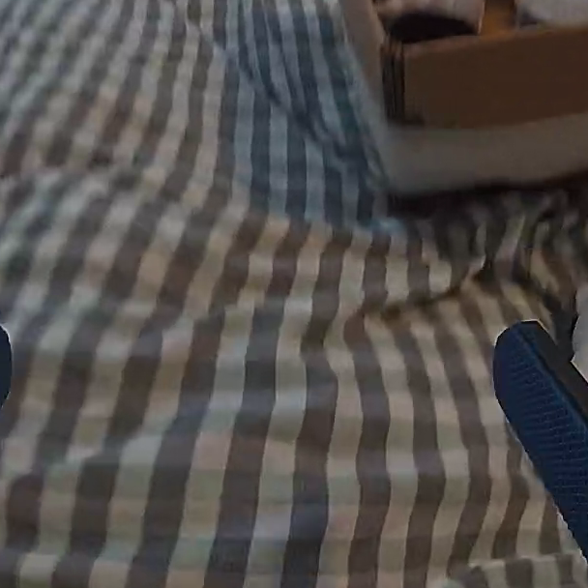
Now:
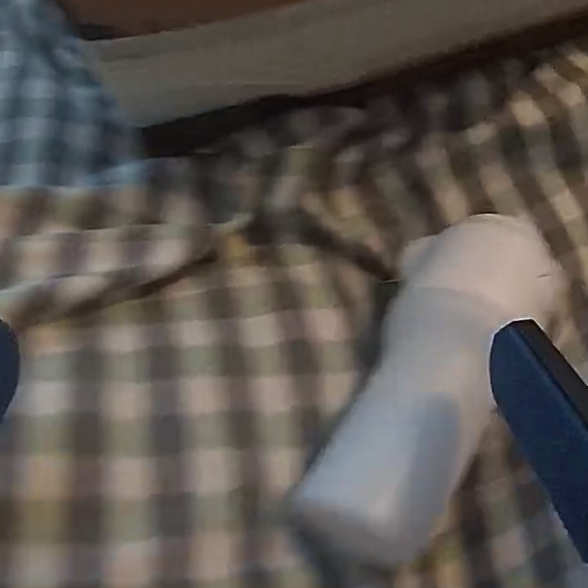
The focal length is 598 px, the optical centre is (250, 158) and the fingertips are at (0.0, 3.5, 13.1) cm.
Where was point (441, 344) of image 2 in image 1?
out of view
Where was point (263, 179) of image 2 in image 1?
[491, 238]
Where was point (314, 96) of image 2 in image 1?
[522, 185]
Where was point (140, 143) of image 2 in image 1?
[385, 205]
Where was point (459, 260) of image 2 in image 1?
out of view
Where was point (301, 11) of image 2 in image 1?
[537, 128]
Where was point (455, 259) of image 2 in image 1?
out of view
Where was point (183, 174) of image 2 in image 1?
[427, 230]
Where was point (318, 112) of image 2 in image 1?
[519, 196]
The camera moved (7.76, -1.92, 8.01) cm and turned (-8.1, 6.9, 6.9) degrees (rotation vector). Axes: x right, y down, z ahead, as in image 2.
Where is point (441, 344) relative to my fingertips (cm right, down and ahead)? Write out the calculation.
Match in image 1: out of view, so can't triangulate
Depth by eye ~ 13.5 cm
Right of the camera ~ 4.6 cm
Down from the camera ~ 4.5 cm
Offset = (right, down, depth) - fingertips = (4.6, 4.5, 13.5) - (0.0, 3.5, 13.1) = (4.6, 1.0, 0.4) cm
Between the fingers? maybe
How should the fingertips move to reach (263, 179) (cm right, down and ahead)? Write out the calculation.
Match in image 1: (491, 238)
Lens distortion: too large to triangulate
Depth by eye ~ 20.1 cm
Right of the camera = (x - centre x) * depth / focal length = (263 - 250) * 20.1 / 598 = 0.4 cm
Down from the camera = (y - centre y) * depth / focal length = (179 - 158) * 20.1 / 598 = 0.7 cm
Offset = (right, down, depth) - fingertips = (0.4, 0.7, 20.1) - (0.0, 3.5, 13.1) = (0.4, -2.8, 7.0) cm
Between the fingers? no
